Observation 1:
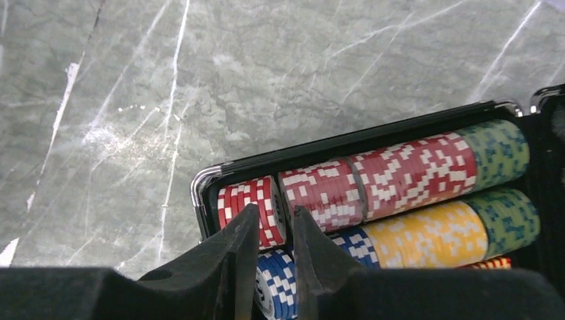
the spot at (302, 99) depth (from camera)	22.7 cm
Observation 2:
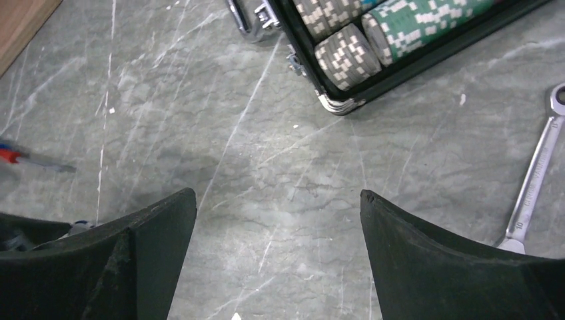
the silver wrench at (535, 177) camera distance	19.9 cm
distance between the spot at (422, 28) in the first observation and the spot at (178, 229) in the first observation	21.2 cm
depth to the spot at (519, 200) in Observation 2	20.2 cm
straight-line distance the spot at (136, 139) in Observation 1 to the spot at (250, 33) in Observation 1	9.8 cm
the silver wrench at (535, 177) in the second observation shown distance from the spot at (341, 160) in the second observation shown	13.5 cm
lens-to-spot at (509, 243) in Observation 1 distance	20.0 cm
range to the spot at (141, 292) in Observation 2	9.4 cm
